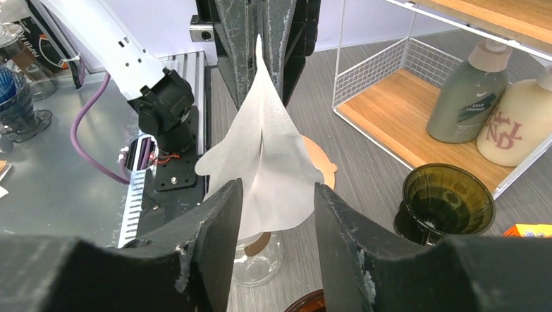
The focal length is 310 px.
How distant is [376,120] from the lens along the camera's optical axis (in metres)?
0.555

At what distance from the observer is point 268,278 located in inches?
16.08

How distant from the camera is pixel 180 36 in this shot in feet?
2.408

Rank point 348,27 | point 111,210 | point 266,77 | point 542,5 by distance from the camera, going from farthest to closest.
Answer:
point 348,27 > point 111,210 > point 542,5 > point 266,77

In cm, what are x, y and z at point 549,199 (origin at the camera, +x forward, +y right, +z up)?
(43.7, 40.5, -6.5)

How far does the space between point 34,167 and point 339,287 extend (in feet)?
2.234

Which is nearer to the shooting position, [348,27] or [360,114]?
[360,114]

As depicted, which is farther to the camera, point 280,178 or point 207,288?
point 280,178

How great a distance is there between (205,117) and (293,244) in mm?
324

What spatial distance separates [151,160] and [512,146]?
1.904 feet

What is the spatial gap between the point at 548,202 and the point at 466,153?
0.127 metres

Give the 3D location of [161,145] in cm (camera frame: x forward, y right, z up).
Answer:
(52.4, -19.5, 1.8)

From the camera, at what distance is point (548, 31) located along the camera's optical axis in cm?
27.6

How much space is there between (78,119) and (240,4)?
37.5cm

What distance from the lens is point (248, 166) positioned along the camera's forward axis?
14.3 cm

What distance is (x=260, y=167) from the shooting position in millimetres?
145

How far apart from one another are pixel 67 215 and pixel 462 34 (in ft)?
2.992

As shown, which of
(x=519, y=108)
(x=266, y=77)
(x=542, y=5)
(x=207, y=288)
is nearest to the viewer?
(x=207, y=288)

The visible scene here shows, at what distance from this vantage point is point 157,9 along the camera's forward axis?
0.675 m

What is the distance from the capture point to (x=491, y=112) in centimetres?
45.3

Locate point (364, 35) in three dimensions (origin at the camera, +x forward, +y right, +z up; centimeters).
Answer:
(75.6, 22.4, 30.3)

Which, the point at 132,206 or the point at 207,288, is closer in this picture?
the point at 207,288

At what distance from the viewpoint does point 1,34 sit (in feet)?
2.031
